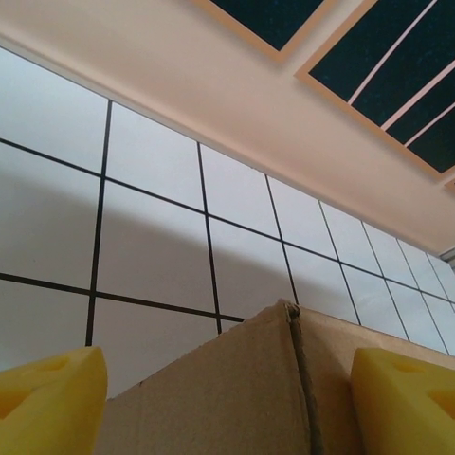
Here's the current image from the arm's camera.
Estimate how far the cardboard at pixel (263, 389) sits to the left or right of the gripper tips. No need to be exact. Spell it out.
=> Eight millimetres to the right
